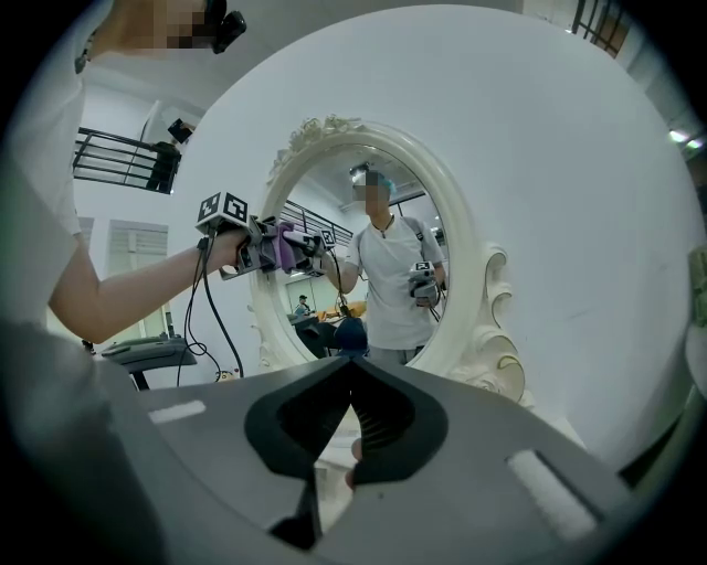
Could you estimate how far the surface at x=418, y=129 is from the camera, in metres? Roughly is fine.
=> about 0.25 metres
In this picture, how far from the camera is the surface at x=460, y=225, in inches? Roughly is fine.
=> about 9 inches
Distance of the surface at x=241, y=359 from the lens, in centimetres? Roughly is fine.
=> about 48 centimetres
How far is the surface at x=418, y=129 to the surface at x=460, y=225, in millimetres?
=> about 210 millimetres
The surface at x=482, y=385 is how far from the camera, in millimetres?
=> about 207 millimetres
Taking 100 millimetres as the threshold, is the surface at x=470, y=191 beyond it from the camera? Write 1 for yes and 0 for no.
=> 1
